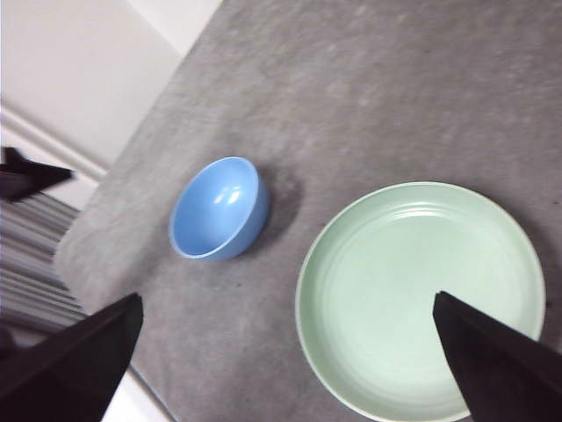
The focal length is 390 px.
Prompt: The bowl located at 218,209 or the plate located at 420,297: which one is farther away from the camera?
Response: The bowl.

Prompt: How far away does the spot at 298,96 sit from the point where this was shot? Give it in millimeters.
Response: ~560 millimeters.

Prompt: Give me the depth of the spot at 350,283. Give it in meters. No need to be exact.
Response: ~0.37 meters.

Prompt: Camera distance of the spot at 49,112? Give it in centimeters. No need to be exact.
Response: ~125 centimeters.

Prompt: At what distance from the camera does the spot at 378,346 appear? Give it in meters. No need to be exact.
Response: ~0.33 meters.

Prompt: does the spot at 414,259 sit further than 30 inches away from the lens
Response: No.

